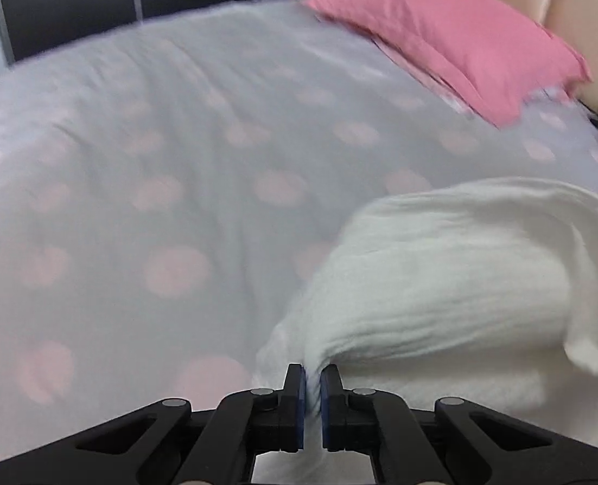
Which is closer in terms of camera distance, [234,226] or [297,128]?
[234,226]

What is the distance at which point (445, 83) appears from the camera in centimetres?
77.9

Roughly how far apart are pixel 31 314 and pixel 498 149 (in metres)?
0.745

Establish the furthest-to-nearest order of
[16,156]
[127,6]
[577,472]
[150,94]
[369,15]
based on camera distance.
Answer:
[127,6]
[369,15]
[150,94]
[16,156]
[577,472]

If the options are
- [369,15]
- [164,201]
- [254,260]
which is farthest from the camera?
[369,15]

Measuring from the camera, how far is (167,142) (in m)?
0.618

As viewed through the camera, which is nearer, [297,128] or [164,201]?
[164,201]

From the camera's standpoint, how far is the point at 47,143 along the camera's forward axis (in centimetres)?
64.0

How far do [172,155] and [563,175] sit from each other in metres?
0.658

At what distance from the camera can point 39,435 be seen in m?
0.287

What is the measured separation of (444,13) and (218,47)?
569mm

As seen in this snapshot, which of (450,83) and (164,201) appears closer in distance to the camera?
(164,201)

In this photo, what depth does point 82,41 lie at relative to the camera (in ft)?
3.688

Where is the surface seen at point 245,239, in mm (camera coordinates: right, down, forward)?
(-63, -4, 467)

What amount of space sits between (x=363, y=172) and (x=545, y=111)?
1.844 ft

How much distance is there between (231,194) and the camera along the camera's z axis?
0.525m

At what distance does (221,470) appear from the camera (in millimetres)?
62

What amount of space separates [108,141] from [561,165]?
0.809 meters

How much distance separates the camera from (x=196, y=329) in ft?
1.246

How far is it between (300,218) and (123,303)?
23.0 centimetres

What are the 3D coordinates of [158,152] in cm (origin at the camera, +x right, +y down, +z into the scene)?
(-22.0, -14.4, 59.9)

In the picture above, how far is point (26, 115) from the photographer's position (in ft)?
2.431

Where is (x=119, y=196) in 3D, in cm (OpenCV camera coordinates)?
(-24.9, -6.7, 52.2)
